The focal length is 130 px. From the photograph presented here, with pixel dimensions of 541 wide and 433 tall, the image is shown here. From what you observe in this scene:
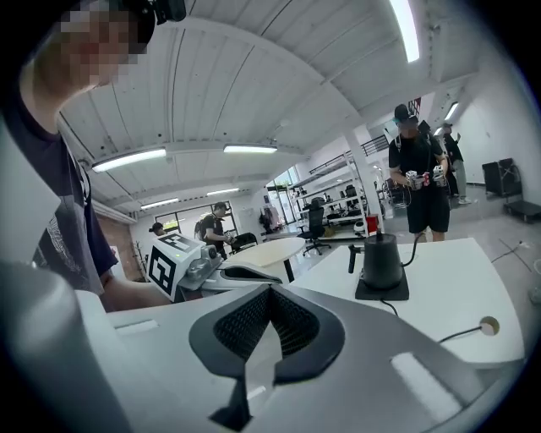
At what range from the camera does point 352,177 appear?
228.3 centimetres

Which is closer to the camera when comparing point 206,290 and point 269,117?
point 206,290

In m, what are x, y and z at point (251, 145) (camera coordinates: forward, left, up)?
(2.187, 0.358, 1.387)

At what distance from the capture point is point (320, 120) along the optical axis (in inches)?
90.80

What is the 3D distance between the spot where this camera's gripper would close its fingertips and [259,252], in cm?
134.1

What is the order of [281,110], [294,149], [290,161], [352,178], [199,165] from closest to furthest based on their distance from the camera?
1. [281,110]
2. [352,178]
3. [199,165]
4. [294,149]
5. [290,161]

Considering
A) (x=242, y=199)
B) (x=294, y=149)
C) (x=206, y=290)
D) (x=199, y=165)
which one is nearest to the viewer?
(x=206, y=290)

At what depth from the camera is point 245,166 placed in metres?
3.65

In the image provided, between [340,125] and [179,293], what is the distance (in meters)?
3.76

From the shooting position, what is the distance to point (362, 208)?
7.453ft

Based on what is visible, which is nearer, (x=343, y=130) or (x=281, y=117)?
(x=281, y=117)

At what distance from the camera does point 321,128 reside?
2.63m

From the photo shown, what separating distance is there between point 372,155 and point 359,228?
19.870 feet

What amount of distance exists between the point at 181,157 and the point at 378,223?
4.47 meters

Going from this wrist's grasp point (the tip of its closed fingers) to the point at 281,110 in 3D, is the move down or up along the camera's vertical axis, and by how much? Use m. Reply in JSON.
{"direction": "up", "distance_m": 1.960}

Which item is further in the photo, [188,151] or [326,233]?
[326,233]

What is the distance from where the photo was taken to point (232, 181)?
4.11 metres

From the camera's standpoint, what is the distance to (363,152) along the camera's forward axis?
7.710 ft

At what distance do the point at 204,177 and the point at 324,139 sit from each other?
3521 mm

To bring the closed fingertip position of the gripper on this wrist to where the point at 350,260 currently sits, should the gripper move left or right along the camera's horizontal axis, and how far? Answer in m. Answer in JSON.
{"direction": "right", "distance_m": 0.297}

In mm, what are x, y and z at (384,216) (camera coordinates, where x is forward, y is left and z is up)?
(2606, -2867, 54)

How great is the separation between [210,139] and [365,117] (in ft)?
10.98

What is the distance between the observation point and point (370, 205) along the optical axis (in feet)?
8.16

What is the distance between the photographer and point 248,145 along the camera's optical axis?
7.093 ft

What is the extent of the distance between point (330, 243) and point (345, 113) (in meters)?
3.08

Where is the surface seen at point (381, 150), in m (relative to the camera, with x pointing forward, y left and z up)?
(5.054, -5.927, 3.684)

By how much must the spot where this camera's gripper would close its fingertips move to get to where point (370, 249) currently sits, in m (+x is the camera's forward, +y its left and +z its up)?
(0.213, -0.305, -0.039)
